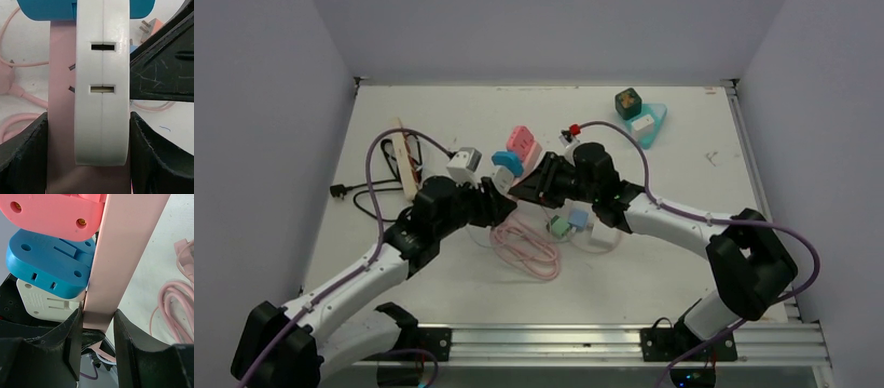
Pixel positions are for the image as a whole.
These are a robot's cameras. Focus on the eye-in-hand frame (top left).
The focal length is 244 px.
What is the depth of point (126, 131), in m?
0.10
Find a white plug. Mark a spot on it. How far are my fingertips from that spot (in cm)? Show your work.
Where the fingertips would meet: pixel (91, 115), depth ≈ 14.8 cm
White plug: pixel (101, 80), depth ≈ 9.7 cm
Ahead = object depth − fingertip depth = 9.7 − 14.8 = -5.1 cm
Right of the fingertips ≈ 0.7 cm
Down from the fingertips ≈ -2.3 cm
Distance = √(ahead² + right² + down²) = √((-5.1)² + 0.7² + (-2.3)²) = 5.6 cm
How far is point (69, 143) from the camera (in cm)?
12.4
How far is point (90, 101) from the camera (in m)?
0.10
